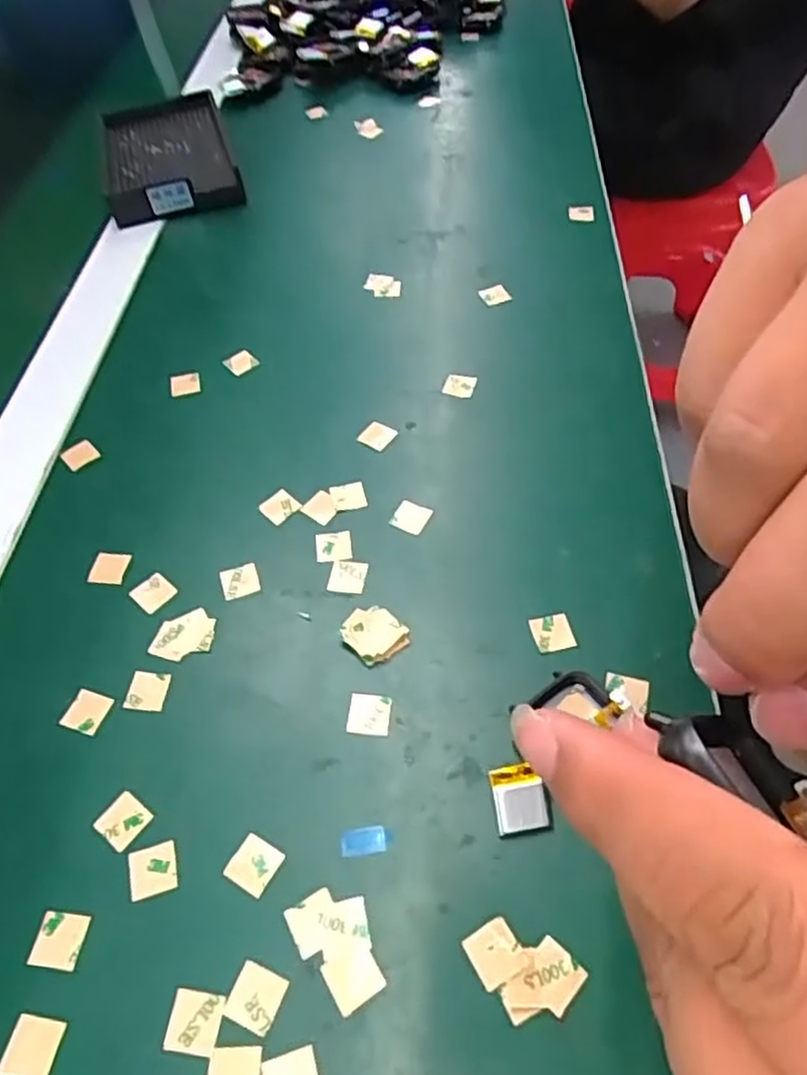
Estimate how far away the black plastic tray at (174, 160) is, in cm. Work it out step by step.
Edge pixels: (106, 196), (239, 170)
True size ≈ 10.0 cm
Apparent size = √((239 − 106)² + (196 − 170)²) = 136 px
Focal length ≈ 700 px
Depth = focal length × true size / apparent size = 700 × 10.0 / 136 = 51.5 cm
